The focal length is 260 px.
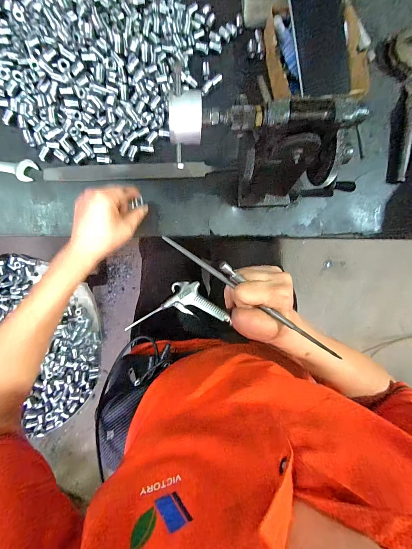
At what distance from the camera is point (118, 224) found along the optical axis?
317mm

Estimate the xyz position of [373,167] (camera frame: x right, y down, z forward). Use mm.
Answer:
(277, -181, 431)

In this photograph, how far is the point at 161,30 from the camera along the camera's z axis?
38.3 centimetres

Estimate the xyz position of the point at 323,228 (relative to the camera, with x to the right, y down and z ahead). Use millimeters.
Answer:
(189, -77, 424)

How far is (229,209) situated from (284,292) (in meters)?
0.199

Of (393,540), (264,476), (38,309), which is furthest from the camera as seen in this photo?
(38,309)

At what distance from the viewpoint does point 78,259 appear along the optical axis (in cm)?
30.5

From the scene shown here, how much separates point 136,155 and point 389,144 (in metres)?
0.418

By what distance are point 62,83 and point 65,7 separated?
12.7 centimetres

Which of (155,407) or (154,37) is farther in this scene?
(154,37)

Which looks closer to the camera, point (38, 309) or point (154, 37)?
point (38, 309)

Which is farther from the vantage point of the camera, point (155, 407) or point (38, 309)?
point (155, 407)

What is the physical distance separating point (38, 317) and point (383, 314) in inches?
47.28

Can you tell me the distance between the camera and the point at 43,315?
29.0 centimetres

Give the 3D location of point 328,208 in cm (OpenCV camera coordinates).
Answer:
(19.8, -11.0, 42.4)

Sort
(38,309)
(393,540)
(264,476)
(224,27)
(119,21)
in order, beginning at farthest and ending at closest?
(224,27)
(119,21)
(38,309)
(264,476)
(393,540)

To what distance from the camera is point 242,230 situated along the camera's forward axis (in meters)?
0.413

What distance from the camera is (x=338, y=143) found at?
282 millimetres

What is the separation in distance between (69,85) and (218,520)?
1.711ft

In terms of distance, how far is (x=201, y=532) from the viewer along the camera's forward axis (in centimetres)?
18.2

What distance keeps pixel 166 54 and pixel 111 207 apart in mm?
281

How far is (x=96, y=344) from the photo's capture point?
0.574m

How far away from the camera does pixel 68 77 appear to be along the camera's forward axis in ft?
1.146
